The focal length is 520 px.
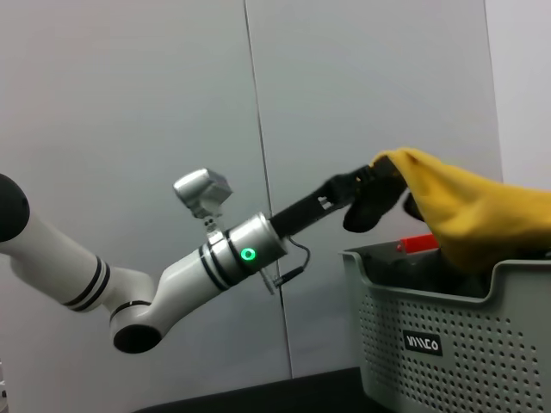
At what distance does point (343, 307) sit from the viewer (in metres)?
0.823

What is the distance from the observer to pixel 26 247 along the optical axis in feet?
1.586

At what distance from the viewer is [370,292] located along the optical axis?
24.57 inches

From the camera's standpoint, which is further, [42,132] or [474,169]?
[474,169]

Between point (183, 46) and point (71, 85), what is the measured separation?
170mm

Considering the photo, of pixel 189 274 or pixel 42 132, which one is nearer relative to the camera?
pixel 189 274

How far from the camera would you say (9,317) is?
2.424ft

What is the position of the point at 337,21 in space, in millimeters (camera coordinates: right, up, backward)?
(89, 294, -826)

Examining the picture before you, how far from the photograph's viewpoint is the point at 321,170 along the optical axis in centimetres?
82.0

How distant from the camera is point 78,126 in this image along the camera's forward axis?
2.474ft

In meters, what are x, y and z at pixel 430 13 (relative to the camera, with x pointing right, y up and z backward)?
(0.243, 0.317, -0.854)

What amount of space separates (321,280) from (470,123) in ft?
1.177

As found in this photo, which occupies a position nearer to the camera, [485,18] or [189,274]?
[189,274]

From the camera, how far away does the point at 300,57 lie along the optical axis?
81.5cm

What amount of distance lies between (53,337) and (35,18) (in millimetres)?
453

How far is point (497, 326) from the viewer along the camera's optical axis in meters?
0.461

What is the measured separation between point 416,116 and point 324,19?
0.213 metres

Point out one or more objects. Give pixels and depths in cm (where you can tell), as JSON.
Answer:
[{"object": "storage box", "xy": [447, 344], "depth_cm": 51.7}, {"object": "towel", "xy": [469, 211]}]
